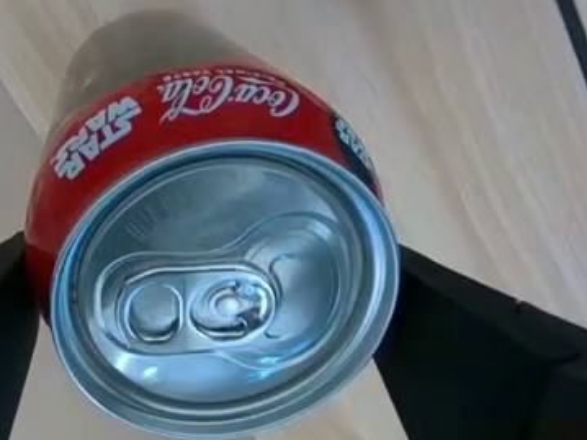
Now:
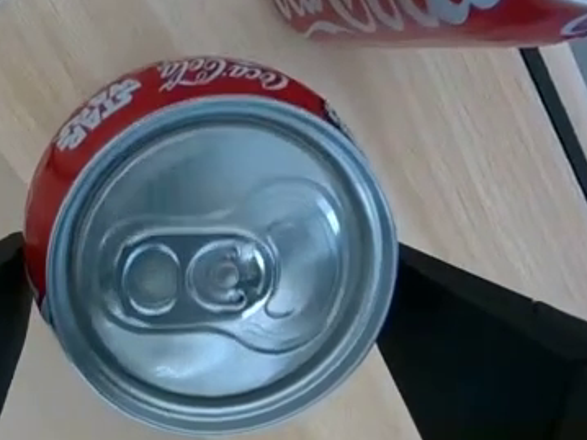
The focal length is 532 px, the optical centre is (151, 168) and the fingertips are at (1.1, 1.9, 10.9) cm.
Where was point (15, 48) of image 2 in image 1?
out of view
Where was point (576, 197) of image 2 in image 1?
out of view
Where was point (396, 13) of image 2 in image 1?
out of view
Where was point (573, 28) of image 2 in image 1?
out of view
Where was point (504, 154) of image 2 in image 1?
[519, 75]
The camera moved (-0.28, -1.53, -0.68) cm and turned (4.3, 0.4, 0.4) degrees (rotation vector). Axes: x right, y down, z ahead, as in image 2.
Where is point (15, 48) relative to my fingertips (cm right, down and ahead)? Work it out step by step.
Same point in image 1: out of view, so can't triangulate
Depth ≈ 20.1 cm
Right of the camera = (x - centre x) · depth / focal length = (15 - 151) · 20.1 / 532 = -5.1 cm
Down from the camera = (y - centre y) · depth / focal length = (48 - 168) · 20.1 / 532 = -4.5 cm
Offset = (right, down, depth) - fingertips = (-5.1, -4.5, 20.1) - (1.1, 1.9, 10.9) = (-6.2, -6.4, 9.2) cm
Between the fingers? no
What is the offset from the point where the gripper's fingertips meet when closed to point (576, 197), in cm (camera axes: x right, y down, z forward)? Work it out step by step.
Same point in image 1: out of view, so can't triangulate
Depth ≈ 20.8 cm
Right of the camera ≈ 16.8 cm
Down from the camera ≈ 1.1 cm
Offset = (right, down, depth) - fingertips = (16.8, 1.1, 20.8) - (1.1, 1.9, 10.9) = (15.7, -0.8, 9.9) cm
Between the fingers? no
